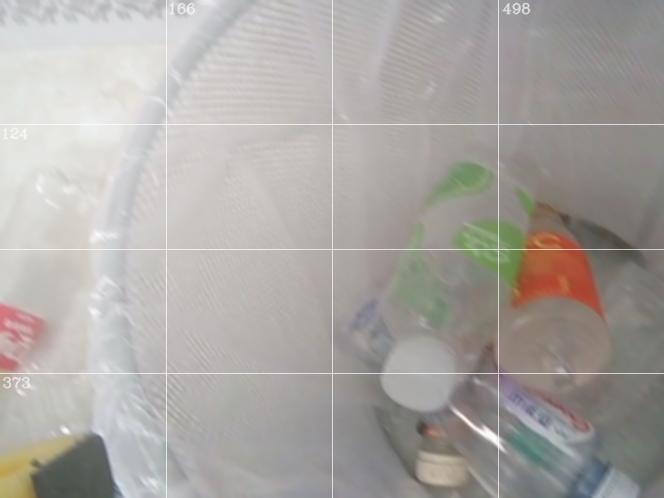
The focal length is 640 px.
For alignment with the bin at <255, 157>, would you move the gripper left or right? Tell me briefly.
The bin at <255, 157> lies to the gripper's left.
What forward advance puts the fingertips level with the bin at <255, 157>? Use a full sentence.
Projected onto the approach axis, the distance from the fingertips to the bin at <255, 157> comes to 18.6 centimeters.
